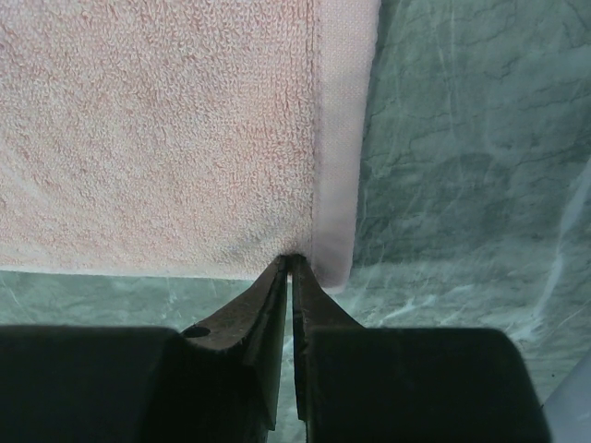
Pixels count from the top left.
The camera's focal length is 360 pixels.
Could you estimate how far point (312, 273) is from the camera in centimetres? Use a full sentence.
The depth of point (312, 273) is 12.1 centimetres.
I want the depth gap: how far behind point (96, 397) is point (533, 280) in centimetres? Use a full sentence.
Relative to point (96, 397), point (533, 280) is further back by 11.2 centimetres.
Work out how far point (500, 202) is from point (533, 280). Give it in centimetres. Use a full sentence.
Measured point to point, point (500, 202) and point (533, 280) are 4.5 centimetres apart.
Distance from camera to point (415, 88): does it exceed 4.9 centimetres?
yes
Give me the range from the camera to point (300, 277). Give it in centimetres. Use a full sentence.
Point (300, 277) lies at roughly 11.6 centimetres from the camera.
